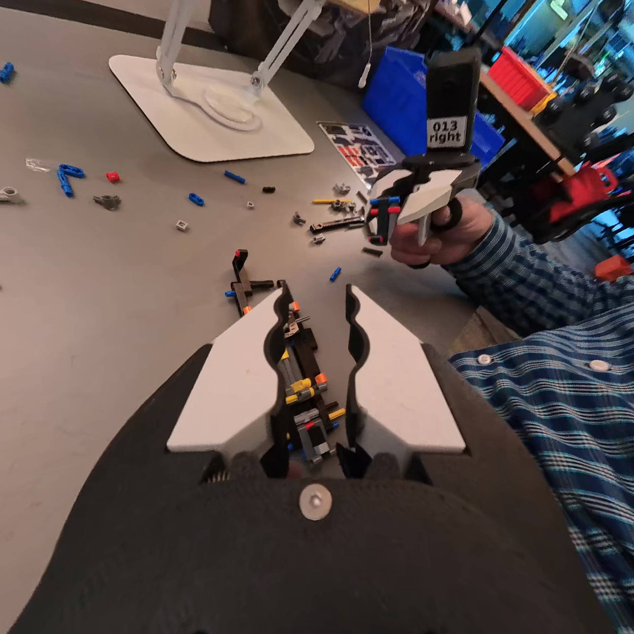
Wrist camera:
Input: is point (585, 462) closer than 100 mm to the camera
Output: No.
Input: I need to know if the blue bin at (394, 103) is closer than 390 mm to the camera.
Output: No.
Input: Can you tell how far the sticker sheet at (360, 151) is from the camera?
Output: 491 mm.
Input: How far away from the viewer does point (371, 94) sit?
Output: 555 mm.
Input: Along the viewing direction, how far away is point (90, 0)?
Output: 334 mm.
